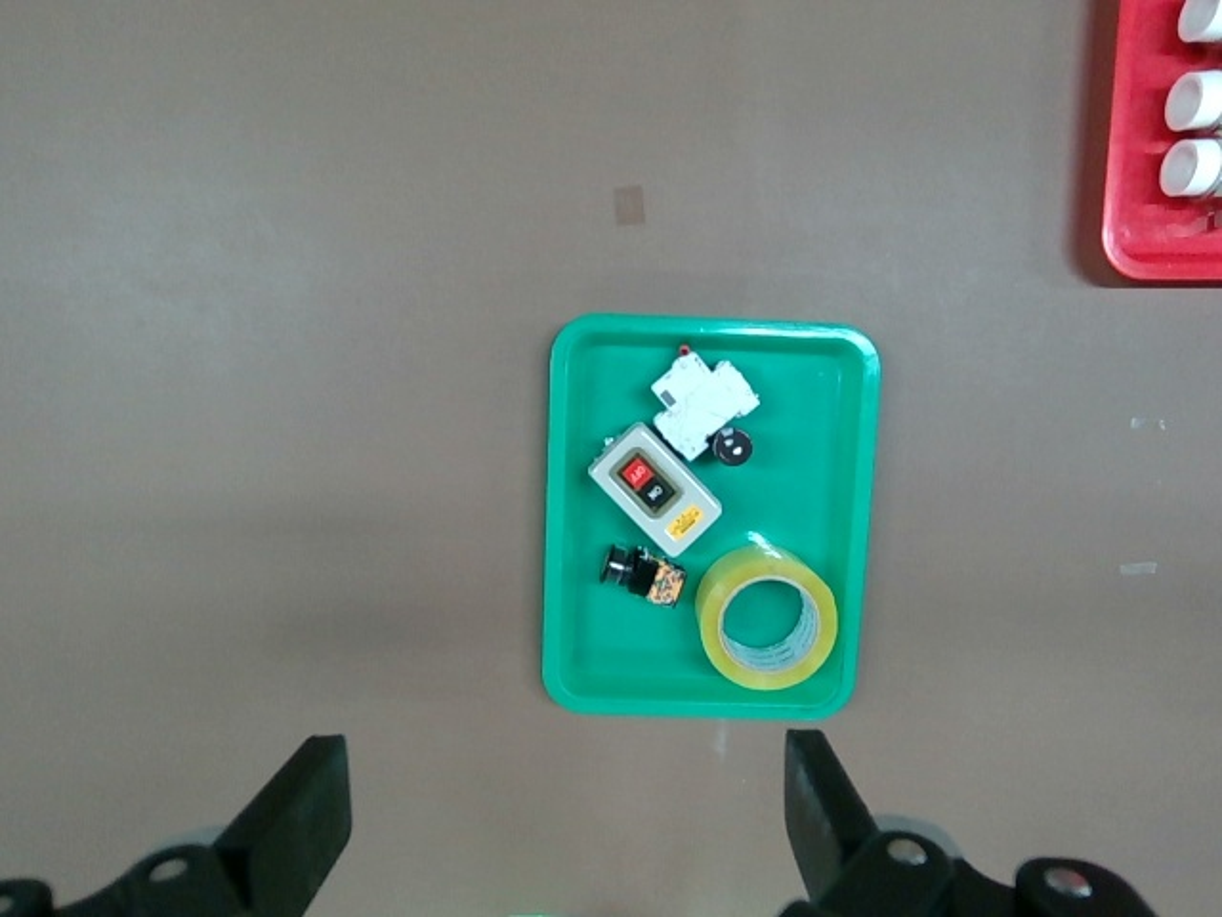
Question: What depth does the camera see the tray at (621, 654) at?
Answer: 64.4 cm

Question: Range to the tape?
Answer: 60.5 cm

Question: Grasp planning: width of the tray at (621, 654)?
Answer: 26.3 cm

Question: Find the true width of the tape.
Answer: 11.8 cm

